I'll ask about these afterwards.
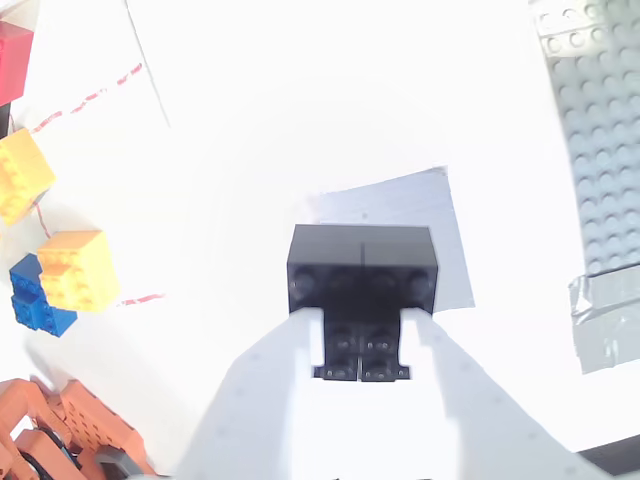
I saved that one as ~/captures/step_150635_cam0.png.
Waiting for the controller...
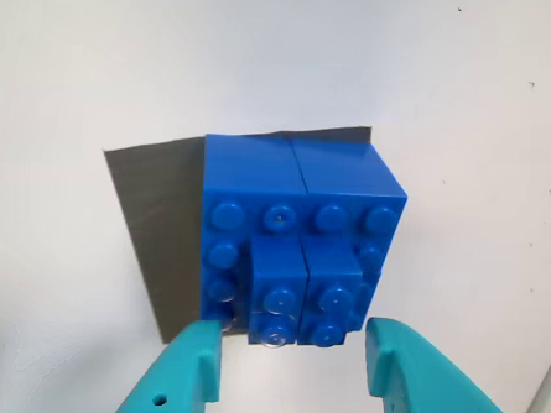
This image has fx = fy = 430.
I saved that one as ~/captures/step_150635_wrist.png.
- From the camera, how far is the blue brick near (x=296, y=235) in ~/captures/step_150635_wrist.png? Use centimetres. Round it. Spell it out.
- Seven centimetres
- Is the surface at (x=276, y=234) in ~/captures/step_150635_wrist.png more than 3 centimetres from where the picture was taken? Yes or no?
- Yes
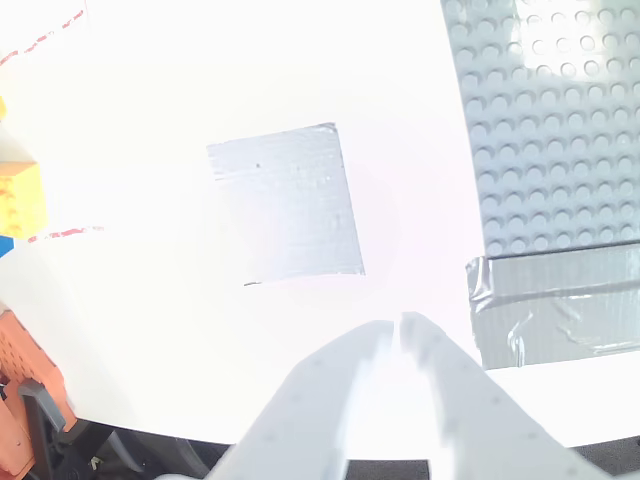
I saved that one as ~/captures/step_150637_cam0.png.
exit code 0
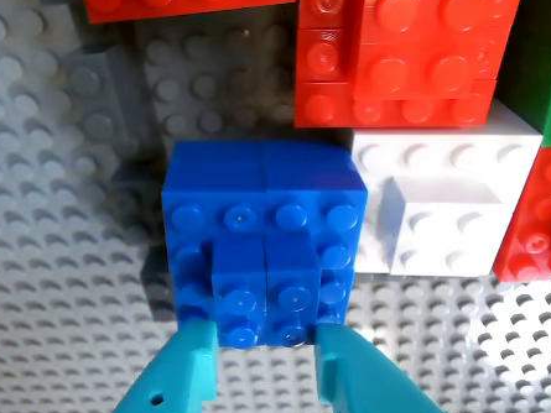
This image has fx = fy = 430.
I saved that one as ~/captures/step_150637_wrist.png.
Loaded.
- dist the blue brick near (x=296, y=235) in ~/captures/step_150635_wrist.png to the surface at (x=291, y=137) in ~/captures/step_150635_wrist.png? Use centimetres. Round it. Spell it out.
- Two centimetres
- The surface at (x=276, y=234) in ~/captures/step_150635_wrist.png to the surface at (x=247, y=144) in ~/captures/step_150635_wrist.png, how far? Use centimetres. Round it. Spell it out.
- Two centimetres
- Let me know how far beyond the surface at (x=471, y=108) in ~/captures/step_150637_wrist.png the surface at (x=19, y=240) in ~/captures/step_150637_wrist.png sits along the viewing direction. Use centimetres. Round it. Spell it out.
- Four centimetres
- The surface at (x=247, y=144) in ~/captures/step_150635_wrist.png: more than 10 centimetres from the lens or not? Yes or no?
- No
